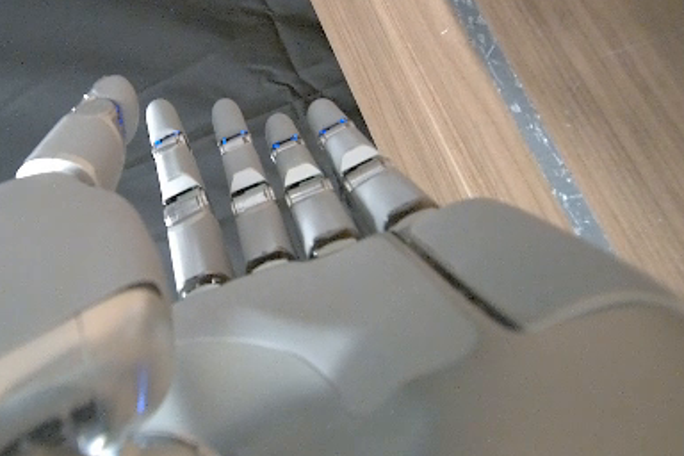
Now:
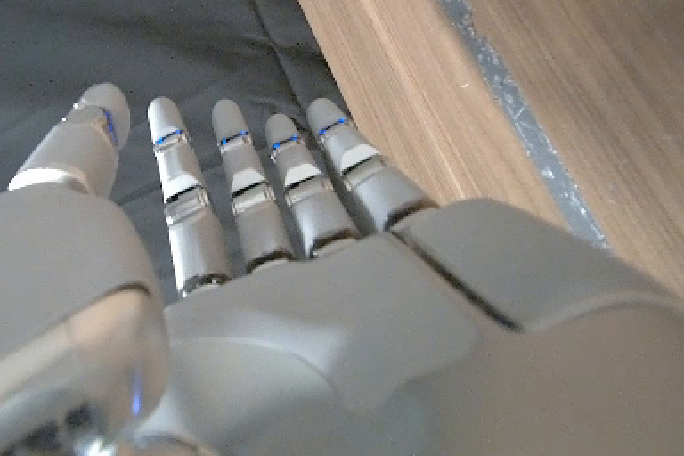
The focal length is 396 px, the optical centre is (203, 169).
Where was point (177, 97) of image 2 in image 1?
[177, 70]
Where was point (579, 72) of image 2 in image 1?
[538, 1]
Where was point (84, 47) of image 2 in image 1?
[85, 18]
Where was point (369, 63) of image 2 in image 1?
[361, 23]
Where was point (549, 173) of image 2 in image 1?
[517, 108]
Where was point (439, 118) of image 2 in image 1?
[423, 70]
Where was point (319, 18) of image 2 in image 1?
out of view
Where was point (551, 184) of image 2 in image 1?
[519, 119]
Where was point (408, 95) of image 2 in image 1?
[396, 51]
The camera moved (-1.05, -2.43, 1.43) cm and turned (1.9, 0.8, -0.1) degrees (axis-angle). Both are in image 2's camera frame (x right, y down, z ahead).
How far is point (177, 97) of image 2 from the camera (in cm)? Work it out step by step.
Match in image 1: (177, 70)
Lens distortion: small, but non-square pixels can throw off triangulation
Depth by eye ≈ 56.2 cm
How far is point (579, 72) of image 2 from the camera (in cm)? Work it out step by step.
Match in image 1: (538, 1)
Lens distortion: small, but non-square pixels can throw off triangulation
Depth by eye ≈ 16.1 cm
